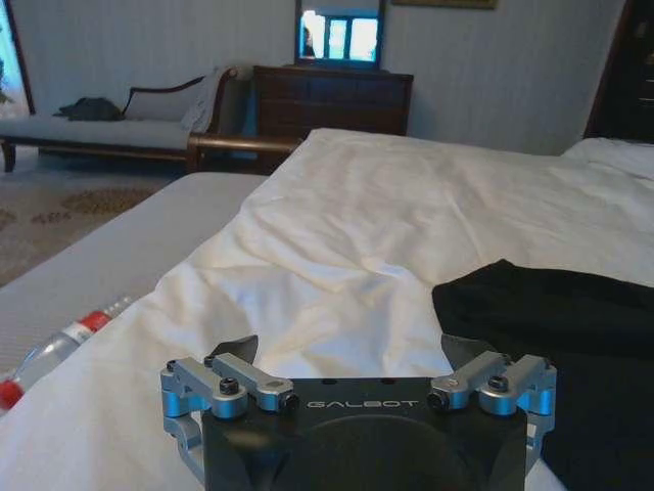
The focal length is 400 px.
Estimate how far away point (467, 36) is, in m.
3.119
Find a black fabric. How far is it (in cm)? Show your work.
Position in the image: (87, 109)
Edge pixels: (59, 108), (119, 108)
Size in the image = 119 − 59 = 60 px
Physical size ≈ 46.3 cm
Depth = focal length × physical size / size in the image = 400 × 46.3 / 60 = 308.7 cm
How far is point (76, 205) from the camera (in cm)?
247.9
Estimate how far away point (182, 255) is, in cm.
95.8
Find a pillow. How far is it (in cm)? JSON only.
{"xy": [629, 158], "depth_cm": 133.3}
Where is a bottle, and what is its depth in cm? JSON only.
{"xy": [42, 360], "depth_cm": 51.1}
